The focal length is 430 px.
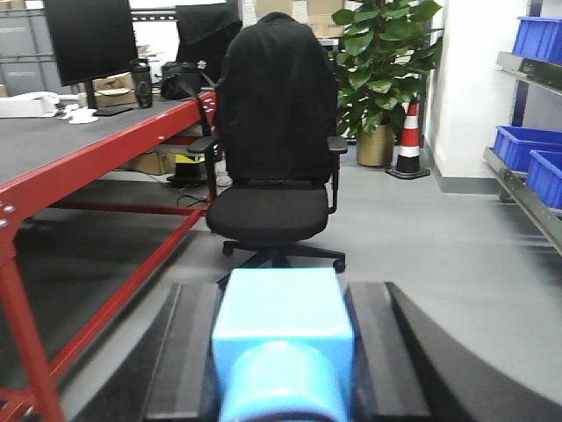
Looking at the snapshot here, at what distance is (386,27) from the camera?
2.86 m

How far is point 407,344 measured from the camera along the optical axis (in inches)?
3.40

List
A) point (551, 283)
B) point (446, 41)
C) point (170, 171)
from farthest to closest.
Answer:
point (170, 171), point (446, 41), point (551, 283)

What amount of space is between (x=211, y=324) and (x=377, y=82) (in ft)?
9.82

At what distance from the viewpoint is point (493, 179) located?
2.66m

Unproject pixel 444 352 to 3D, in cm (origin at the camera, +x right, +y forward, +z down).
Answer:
(3.0, 7.9, 2.8)

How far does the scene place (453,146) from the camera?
266.0 centimetres

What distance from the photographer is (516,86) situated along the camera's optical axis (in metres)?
2.40

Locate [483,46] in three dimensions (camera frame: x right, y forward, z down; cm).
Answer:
(111.8, 241.5, -83.0)

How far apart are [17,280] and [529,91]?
2.54 m

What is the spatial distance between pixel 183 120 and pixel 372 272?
110.1 centimetres

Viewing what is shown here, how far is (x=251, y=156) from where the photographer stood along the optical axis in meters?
1.98

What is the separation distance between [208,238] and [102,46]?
1075 millimetres

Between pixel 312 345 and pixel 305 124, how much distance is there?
186.9cm

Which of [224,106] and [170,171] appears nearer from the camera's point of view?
[224,106]

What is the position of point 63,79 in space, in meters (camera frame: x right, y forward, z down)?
(-0.804, 1.622, -0.434)

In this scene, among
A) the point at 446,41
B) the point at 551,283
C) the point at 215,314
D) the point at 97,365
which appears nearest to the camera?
the point at 215,314

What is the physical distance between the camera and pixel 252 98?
193.0 centimetres

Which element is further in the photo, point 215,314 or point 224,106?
point 224,106

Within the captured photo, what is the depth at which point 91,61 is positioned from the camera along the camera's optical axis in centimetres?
174.9

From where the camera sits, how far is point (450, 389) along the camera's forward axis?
0.07m

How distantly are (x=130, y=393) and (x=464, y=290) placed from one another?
1.95 m
